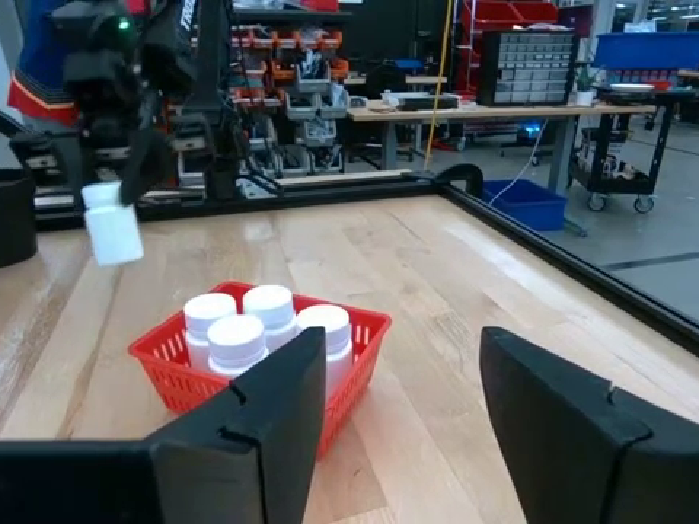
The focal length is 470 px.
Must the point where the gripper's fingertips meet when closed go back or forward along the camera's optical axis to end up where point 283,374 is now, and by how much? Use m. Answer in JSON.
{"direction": "back", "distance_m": 0.031}

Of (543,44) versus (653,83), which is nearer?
(543,44)

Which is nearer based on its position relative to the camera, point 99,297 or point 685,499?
point 685,499

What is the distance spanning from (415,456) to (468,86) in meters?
3.123

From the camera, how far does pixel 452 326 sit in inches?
17.03

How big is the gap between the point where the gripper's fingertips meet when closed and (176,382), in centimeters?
23.9

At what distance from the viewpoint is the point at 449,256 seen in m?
0.572

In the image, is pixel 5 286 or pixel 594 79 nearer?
pixel 5 286

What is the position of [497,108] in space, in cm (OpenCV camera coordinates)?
(75.9, -78.8, 239.9)

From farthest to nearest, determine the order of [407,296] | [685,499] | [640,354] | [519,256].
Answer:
[519,256] → [407,296] → [640,354] → [685,499]

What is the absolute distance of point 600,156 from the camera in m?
3.104

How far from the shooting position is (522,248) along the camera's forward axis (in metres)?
0.593

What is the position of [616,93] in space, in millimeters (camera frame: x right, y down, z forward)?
(1553, -977, 2693)

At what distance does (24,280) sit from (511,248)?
22.71 inches

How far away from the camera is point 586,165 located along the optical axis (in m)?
3.248

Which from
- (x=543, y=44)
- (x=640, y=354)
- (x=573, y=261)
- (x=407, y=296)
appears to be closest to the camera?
(x=640, y=354)

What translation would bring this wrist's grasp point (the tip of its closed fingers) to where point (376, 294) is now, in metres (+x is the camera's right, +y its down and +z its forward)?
(0.016, 0.015, 0.379)

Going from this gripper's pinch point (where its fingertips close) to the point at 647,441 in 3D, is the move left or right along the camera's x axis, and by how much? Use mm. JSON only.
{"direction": "right", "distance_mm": 25}

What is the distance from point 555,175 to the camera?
9.860 feet

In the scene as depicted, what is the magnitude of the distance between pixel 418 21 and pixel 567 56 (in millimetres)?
1455

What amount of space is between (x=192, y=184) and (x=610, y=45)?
287.7cm

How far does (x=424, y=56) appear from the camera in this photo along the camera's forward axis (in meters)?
3.681

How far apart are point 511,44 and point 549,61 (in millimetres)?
255

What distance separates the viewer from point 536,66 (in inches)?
97.65

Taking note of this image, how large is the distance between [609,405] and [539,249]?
54.7cm

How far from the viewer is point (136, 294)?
49.3 centimetres

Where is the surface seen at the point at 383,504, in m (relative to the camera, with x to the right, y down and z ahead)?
(0.020, 0.139, 0.266)
